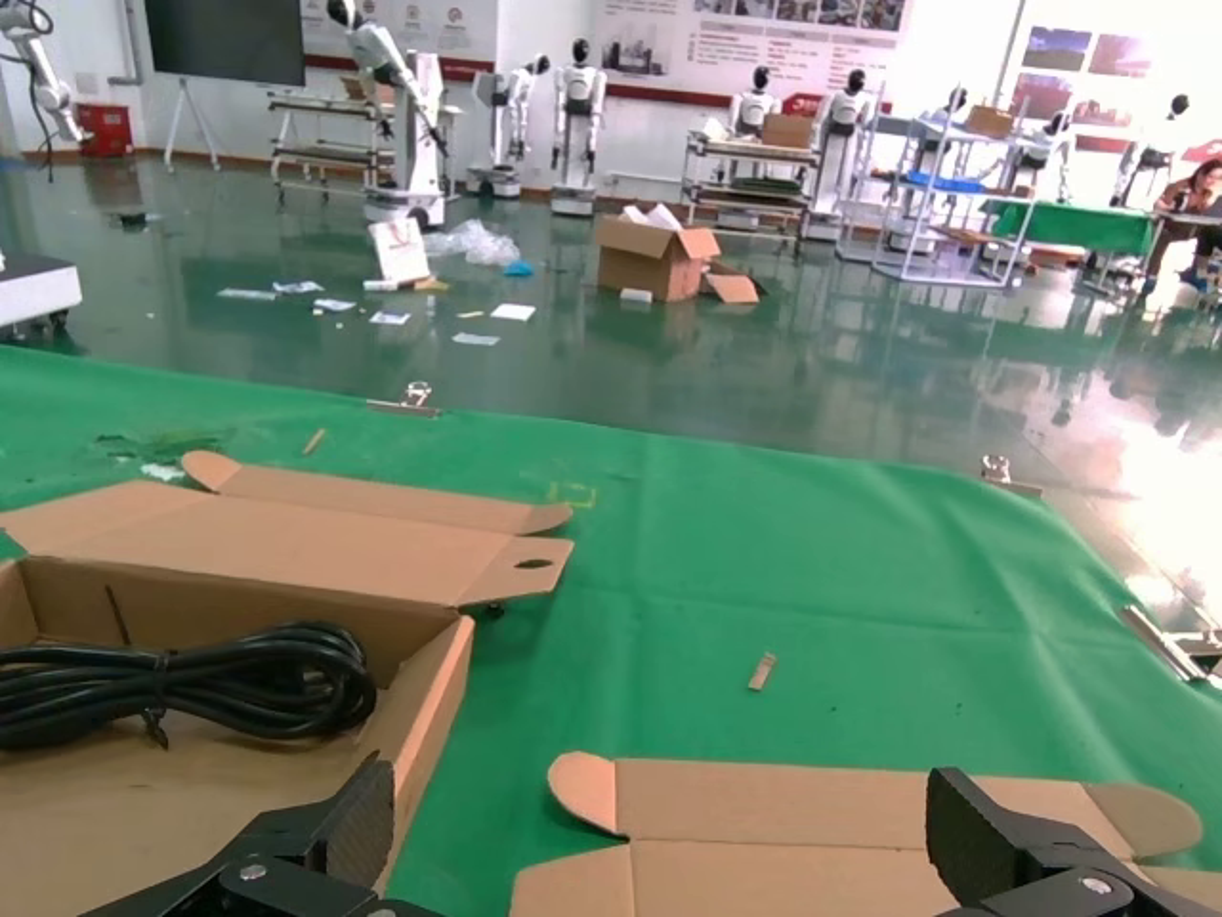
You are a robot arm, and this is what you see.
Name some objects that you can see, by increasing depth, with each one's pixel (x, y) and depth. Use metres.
- open cardboard box: [105, 816], 0.312 m
- open cardboard box: [707, 839], 0.328 m
- coiled black cable: [294, 681], 0.362 m
- open cardboard box: [669, 264], 3.984 m
- clear plastic bag: [472, 239], 4.660 m
- white humanoid robot: [1051, 144], 4.840 m
- white humanoid robot: [1161, 142], 4.907 m
- white humanoid robot: [415, 191], 5.022 m
- white humanoid robot: [841, 115], 5.181 m
- white humanoid robot: [581, 86], 5.343 m
- black display screen: [243, 41], 5.509 m
- white humanoid robot: [506, 98], 5.581 m
- red box: [107, 130], 5.625 m

